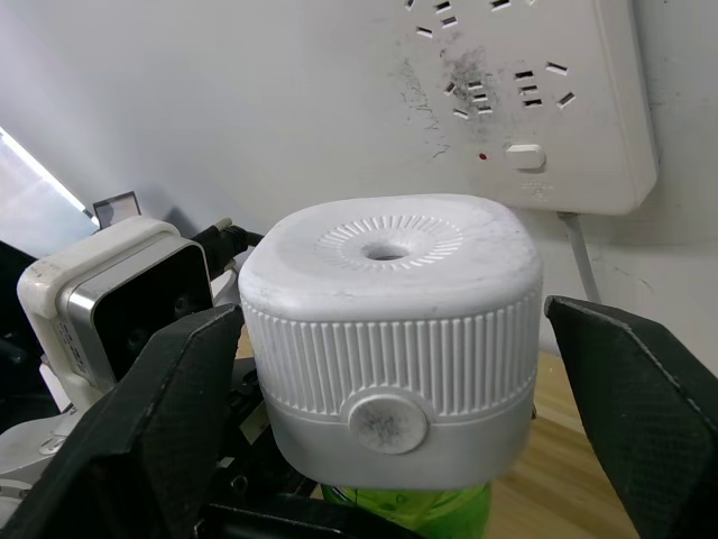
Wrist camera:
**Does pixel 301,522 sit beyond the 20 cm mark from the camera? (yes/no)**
no

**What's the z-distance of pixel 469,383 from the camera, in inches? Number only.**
2.9

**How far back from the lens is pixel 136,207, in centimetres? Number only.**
87.3

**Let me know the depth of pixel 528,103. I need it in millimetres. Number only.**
177

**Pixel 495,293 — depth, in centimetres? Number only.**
7.1

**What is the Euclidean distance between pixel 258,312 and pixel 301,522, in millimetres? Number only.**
55

